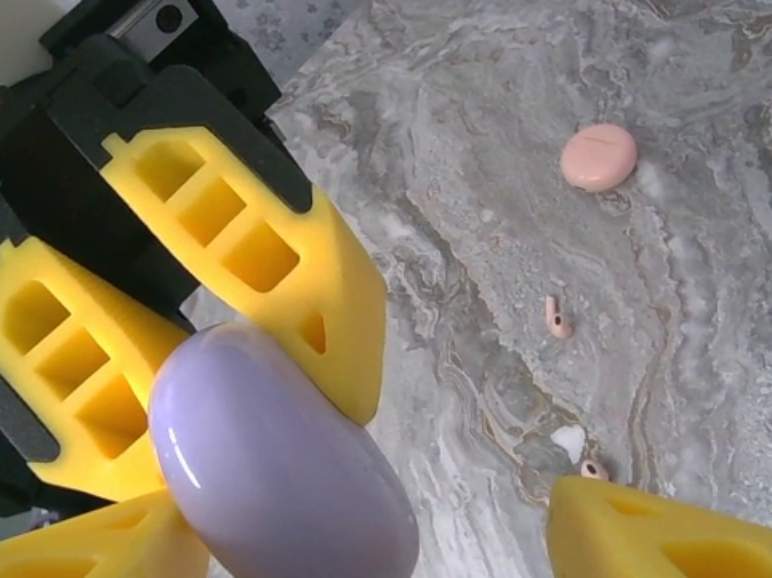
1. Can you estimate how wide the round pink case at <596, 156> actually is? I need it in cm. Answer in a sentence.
Side to side, the width of the round pink case at <596, 156> is about 4.9 centimeters.
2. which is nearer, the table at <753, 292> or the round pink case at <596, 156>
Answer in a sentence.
Of the table at <753, 292> and the round pink case at <596, 156>, the shallower in depth is the table.
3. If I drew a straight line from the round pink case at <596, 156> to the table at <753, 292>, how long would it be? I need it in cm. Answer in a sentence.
Measured point to point, the round pink case at <596, 156> and the table at <753, 292> are 13.0 centimeters apart.
